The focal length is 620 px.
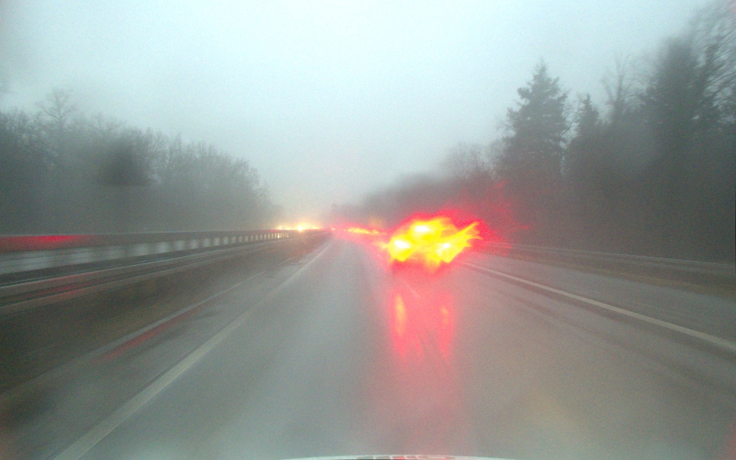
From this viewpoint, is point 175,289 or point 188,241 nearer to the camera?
point 175,289

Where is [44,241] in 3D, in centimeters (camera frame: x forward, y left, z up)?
(776, 414, -18)

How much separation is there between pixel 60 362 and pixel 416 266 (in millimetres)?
12442

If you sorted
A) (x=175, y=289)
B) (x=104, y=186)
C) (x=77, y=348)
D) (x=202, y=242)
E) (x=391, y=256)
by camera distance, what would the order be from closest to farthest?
(x=77, y=348)
(x=104, y=186)
(x=175, y=289)
(x=202, y=242)
(x=391, y=256)

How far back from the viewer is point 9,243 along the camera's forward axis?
6.99 metres

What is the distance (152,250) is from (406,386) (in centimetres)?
821

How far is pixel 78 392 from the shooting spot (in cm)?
607

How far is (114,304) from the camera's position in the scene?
36.8 feet

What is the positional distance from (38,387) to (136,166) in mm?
6066

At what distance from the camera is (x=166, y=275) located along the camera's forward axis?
40.2ft

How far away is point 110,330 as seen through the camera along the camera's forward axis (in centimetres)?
806

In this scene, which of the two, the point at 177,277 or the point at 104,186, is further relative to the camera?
the point at 177,277

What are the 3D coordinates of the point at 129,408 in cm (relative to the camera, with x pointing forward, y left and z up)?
(542, 214, -152)

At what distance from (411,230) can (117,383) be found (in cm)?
1251

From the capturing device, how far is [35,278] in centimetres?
856

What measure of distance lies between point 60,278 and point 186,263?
13.1ft

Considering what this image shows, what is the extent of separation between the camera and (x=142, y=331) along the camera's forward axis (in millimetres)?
8646

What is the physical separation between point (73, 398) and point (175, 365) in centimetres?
110

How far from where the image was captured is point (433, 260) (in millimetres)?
18030

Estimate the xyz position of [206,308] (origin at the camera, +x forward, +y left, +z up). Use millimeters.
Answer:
(11621, 3147, -1476)

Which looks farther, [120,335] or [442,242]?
[442,242]

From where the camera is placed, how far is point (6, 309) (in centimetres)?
657

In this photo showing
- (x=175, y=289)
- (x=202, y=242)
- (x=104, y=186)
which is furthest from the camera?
(x=202, y=242)
